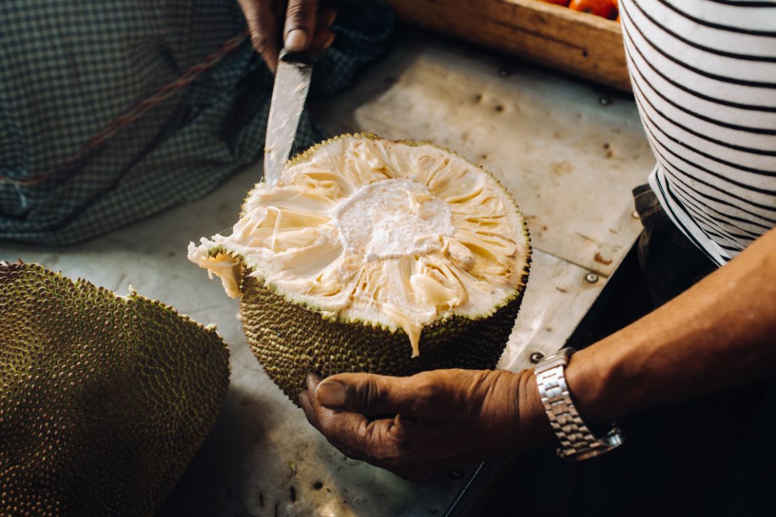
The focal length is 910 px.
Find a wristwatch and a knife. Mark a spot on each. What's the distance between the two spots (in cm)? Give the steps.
Wristwatch: pixel (568, 413), depth ≈ 60.3 cm
Knife: pixel (285, 111), depth ≈ 75.7 cm
Difference across the image ≈ 30.4 cm
Depth difference = 75.7 - 60.3 = 15.4 cm
Straight-line distance = √(difference across the image² + depth difference²) = √(30.4² + 15.4²) = 34.1 cm
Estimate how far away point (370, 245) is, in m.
0.69
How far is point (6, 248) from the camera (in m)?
0.95
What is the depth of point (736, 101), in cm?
58.5
